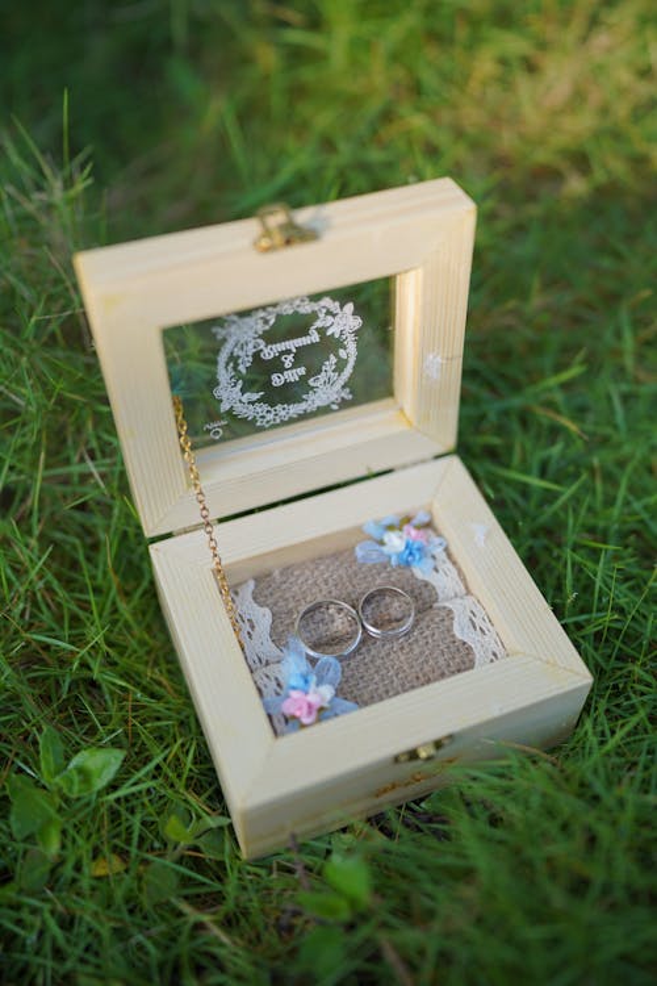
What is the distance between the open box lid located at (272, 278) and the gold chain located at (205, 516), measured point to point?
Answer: 8.6 cm
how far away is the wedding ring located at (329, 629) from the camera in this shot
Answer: 45.8 cm
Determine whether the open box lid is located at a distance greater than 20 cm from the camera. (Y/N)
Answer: Y
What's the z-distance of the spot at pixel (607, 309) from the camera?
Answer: 60.7 cm
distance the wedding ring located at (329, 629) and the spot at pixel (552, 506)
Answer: 10.7 cm
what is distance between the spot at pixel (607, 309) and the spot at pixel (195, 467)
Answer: 23.6 cm
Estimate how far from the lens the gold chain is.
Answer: 45.7 cm
